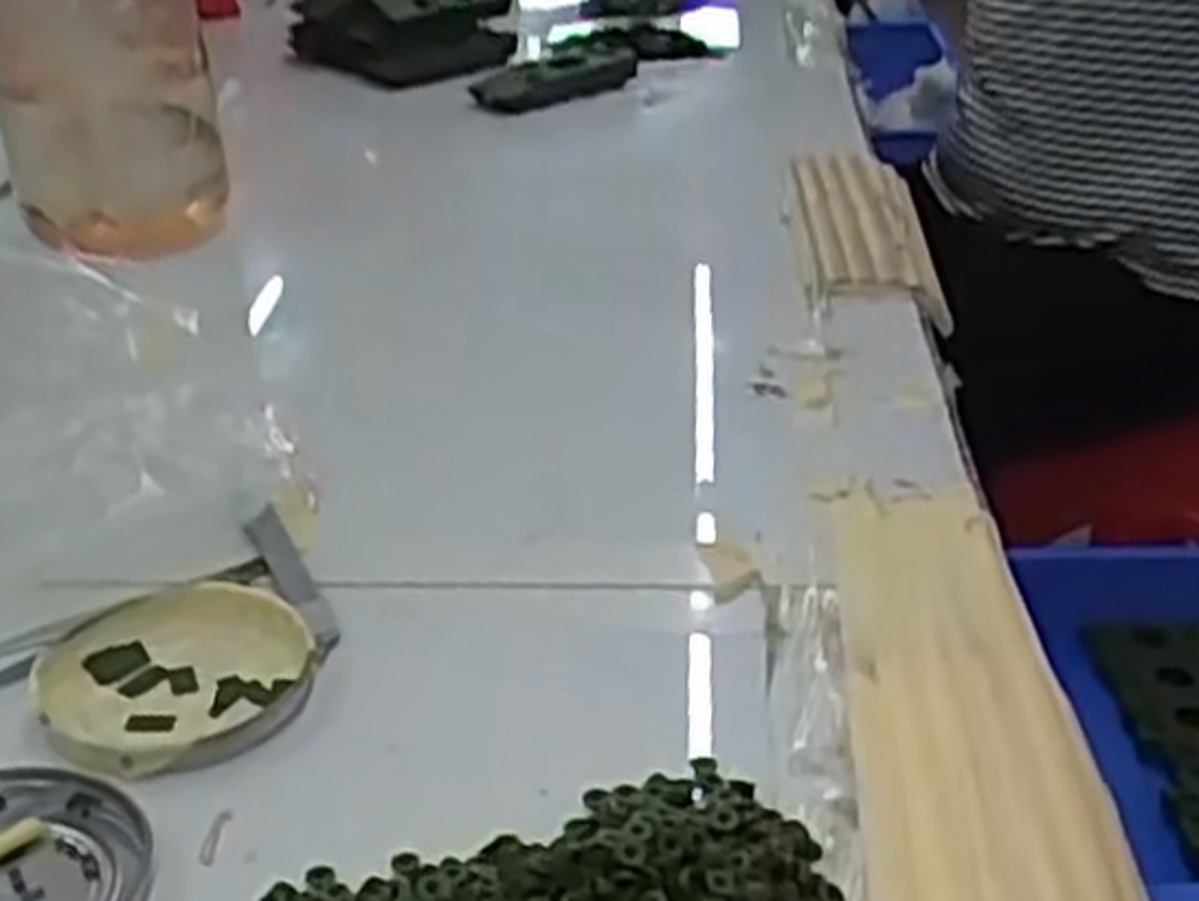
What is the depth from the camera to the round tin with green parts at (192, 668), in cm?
46.2
